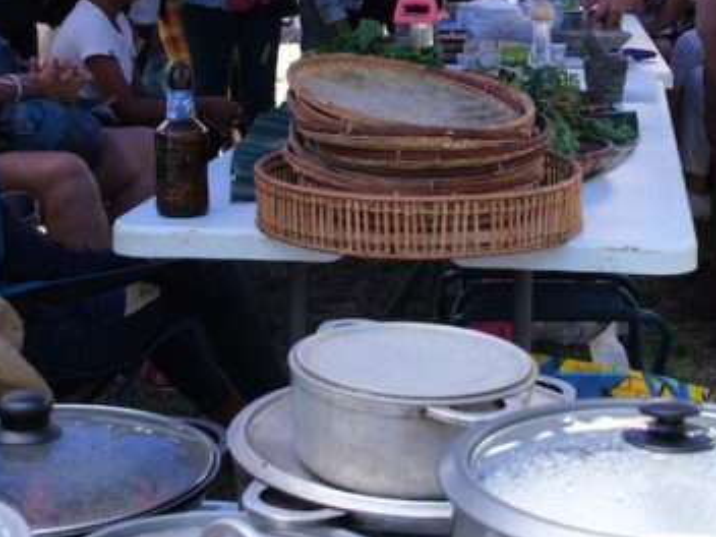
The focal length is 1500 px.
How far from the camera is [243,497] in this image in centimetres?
157

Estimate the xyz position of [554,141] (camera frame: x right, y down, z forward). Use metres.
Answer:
(0.39, -0.25, 2.93)

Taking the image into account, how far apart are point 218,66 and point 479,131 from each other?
4.21 m

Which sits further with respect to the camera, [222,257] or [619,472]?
[222,257]

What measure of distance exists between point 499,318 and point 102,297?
0.90 metres

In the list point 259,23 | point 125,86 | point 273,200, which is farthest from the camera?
point 259,23

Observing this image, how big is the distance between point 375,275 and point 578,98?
208 cm

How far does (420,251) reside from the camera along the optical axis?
7.57ft

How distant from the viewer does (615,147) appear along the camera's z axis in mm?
3132

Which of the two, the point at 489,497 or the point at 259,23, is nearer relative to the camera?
the point at 489,497

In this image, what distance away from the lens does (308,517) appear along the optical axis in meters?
1.45

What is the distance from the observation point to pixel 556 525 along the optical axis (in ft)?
3.74

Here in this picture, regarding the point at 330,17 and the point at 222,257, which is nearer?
the point at 222,257

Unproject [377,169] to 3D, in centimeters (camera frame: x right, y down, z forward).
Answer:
(3, -15, 233)

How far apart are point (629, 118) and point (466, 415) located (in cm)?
204

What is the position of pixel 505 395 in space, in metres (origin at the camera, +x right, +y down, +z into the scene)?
(0.15, 0.13, 1.53)

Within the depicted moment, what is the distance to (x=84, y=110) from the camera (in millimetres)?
4344

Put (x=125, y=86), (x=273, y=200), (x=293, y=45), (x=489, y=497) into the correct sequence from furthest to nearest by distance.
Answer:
(x=293, y=45) > (x=125, y=86) > (x=273, y=200) > (x=489, y=497)

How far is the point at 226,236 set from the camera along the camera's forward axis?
259 centimetres

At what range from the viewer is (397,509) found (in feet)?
4.89

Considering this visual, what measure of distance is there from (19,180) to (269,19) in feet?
9.01

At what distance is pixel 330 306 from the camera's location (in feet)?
16.3

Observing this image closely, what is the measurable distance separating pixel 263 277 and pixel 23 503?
3.64m
